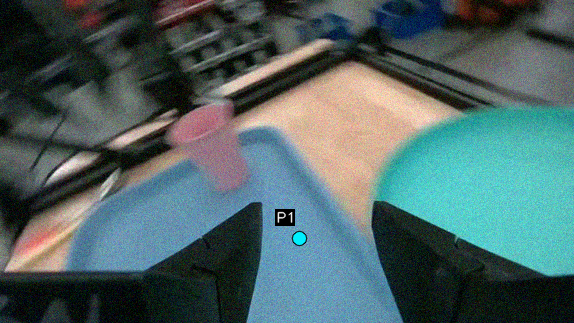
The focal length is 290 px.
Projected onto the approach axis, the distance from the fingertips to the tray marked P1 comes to 7.1 inches.
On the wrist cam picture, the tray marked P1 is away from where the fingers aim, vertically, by 5.5 inches down.
